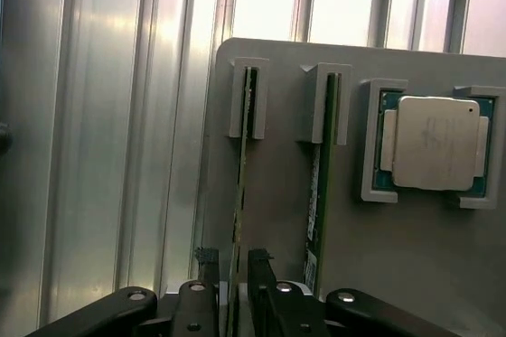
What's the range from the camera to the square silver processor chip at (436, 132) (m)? 0.164 m
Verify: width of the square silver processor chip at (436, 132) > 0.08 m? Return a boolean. False
